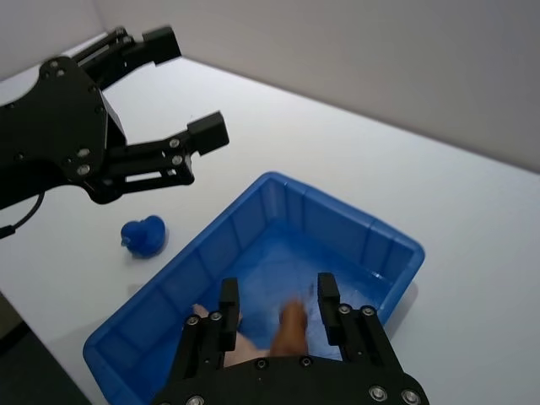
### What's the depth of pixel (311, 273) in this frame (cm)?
The depth is 35.6 centimetres.

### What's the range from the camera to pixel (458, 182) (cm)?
Depth: 42.4 centimetres.

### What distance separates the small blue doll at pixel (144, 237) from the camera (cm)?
That's 37.9 centimetres.

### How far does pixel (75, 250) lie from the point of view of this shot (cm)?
It's roughly 41.4 centimetres from the lens.

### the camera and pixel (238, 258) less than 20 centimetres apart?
No.

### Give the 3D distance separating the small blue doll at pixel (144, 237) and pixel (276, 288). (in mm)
Straight line: 161 millimetres.

